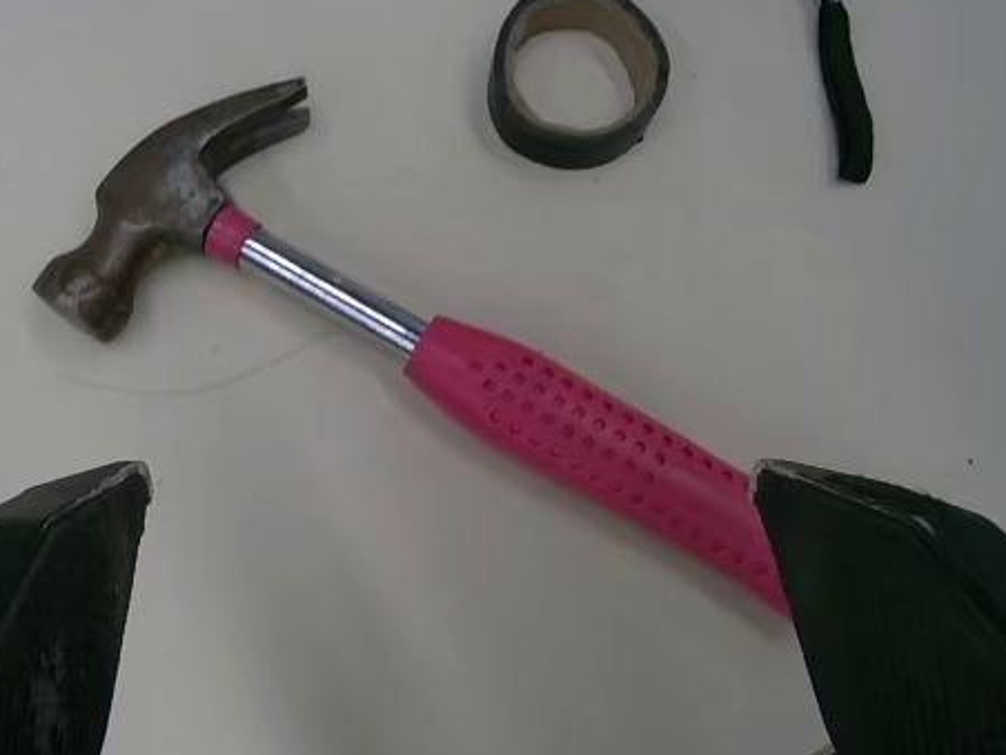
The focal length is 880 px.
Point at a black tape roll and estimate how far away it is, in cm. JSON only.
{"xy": [561, 7], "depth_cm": 21.0}
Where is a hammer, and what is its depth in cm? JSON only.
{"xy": [541, 413], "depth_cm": 18.3}
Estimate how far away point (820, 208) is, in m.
0.205
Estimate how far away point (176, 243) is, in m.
0.193
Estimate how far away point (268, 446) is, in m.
0.196
